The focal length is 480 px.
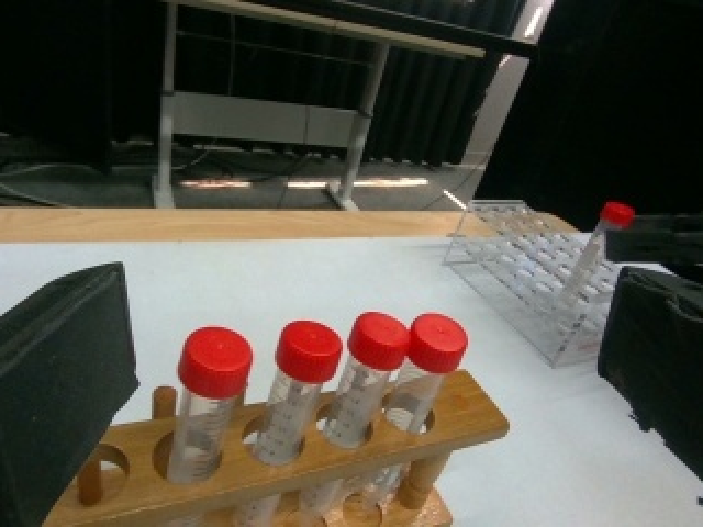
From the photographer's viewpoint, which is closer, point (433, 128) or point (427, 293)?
point (427, 293)

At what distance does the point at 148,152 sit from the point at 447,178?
1.531m

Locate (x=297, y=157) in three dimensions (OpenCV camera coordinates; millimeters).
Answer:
(-271, -529, 2362)

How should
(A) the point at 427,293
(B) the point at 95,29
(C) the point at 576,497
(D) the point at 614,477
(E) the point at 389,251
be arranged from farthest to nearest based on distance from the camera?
(B) the point at 95,29, (E) the point at 389,251, (A) the point at 427,293, (D) the point at 614,477, (C) the point at 576,497

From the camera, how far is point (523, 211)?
0.491m

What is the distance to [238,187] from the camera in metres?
1.940

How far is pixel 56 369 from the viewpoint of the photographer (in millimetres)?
62

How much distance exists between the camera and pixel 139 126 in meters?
2.049

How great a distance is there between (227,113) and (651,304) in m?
1.762

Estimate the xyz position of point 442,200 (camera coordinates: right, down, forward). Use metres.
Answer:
(0.438, -0.304, 2.355)

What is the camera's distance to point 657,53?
48.26 inches

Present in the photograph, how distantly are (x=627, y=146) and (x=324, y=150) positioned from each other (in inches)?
57.26

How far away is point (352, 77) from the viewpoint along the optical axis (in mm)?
2213

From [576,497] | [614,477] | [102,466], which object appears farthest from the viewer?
[614,477]

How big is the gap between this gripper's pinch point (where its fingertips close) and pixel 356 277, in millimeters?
328

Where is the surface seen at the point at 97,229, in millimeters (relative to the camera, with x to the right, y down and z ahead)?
(-239, -32, 434)

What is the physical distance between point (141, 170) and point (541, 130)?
4.875 feet

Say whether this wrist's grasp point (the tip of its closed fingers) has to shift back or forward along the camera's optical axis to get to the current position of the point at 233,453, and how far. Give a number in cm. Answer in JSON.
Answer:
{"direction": "forward", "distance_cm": 4.9}

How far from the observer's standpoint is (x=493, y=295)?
1.537 feet

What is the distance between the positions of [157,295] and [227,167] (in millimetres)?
1815

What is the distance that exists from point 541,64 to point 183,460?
1.602 meters

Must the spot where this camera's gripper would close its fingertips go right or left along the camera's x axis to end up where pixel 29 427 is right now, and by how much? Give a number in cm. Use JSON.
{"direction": "left", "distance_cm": 4.3}

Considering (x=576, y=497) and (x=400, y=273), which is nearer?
(x=576, y=497)

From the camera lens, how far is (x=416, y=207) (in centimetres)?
220.6

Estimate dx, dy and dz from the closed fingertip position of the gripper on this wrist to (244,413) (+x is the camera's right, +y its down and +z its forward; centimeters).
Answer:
(-4.3, 4.9, 6.4)

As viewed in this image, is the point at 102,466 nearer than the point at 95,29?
Yes

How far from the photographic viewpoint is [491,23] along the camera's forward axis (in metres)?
2.381
